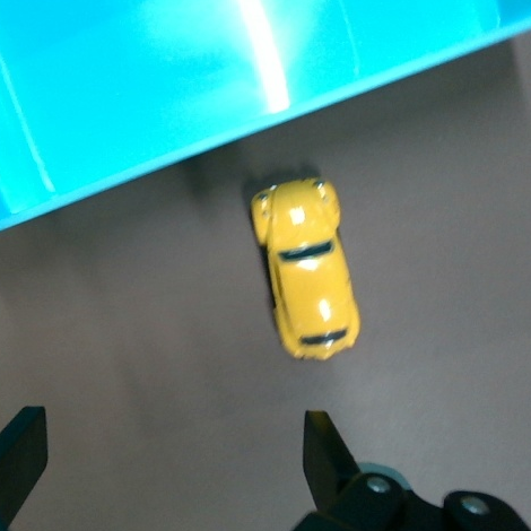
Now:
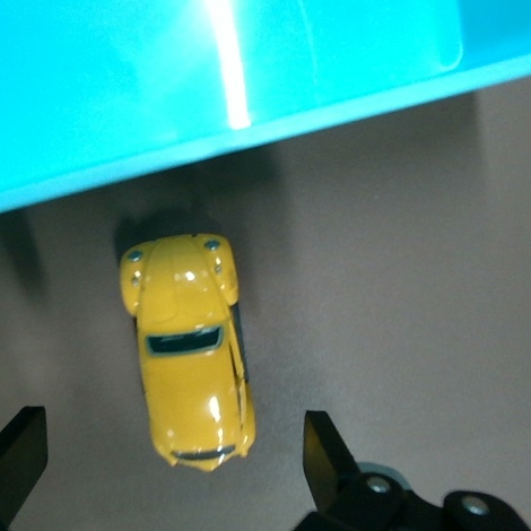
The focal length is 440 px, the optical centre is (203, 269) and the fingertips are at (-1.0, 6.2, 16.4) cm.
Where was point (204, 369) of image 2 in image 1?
[321, 270]
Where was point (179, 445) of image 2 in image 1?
[304, 330]
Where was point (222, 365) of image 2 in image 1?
[333, 267]
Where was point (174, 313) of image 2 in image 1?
[296, 234]
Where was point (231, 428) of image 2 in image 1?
[342, 314]
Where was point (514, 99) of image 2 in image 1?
out of view
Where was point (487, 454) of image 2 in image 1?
out of view
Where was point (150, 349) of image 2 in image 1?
[282, 259]
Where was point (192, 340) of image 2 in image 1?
[311, 251]
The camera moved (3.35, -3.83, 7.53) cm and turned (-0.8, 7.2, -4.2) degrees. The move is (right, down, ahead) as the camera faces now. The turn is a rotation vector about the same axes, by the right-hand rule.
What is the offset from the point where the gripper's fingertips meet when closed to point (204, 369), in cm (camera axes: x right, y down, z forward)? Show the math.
Match in image 1: (321, 270)
Lens distortion: small
Corrected for the turn = (321, 270) rotated by (0.8, -7.2, 4.2) degrees = (263, 270)
Parallax in y = 270 - 369 = -99 px
Pixels from centre = 270 - 269 = 1 px
Depth = (focal length * move down - pixels from centre * move ahead) / parallax = (440 * (-3.83) - 1 * 7.53) / (-99) = (-1685.2 - 7.53) / (-99) = -1692.73 / (-99) = 17.1 cm
Right of the camera = (x - centre x) * depth / focal length = (204 - 203) * 17.1 / 440 = 0.0 cm
Down from the camera = (y - centre y) * depth / focal length = (369 - 269) * 17.1 / 440 = 3.9 cm
From the fingertips = (right, down, depth) - fingertips = (0.0, 3.9, 17.1) - (-1.0, 6.2, 16.4) = (1.0, -2.3, 0.7) cm
If I closed now, would that point be between the fingertips? no
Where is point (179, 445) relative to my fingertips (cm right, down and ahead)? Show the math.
Match in image 1: (304, 330)
Lens distortion: small
Corrected for the turn = (304, 330) rotated by (0.8, -7.2, 4.2) degrees = (243, 328)
Parallax in y = 328 - 445 = -117 px
Pixels from centre = 328 - 269 = 59 px
Depth = (focal length * move down - pixels from centre * move ahead) / parallax = (440 * (-3.83) - 59 * 7.53) / (-117) = (-1685.2 - 444.27) / (-117) = -2129.47 / (-117) = 18.2 cm
Right of the camera = (x - centre x) * depth / focal length = (179 - 203) * 18.2 / 440 = -1.0 cm
Down from the camera = (y - centre y) * depth / focal length = (445 - 269) * 18.2 / 440 = 7.3 cm
From the fingertips = (right, down, depth) - fingertips = (-1.0, 7.3, 18.2) - (-1.0, 6.2, 16.4) = (0.0, 1.1, 1.8) cm
If I closed now, would that point be between the fingertips? no
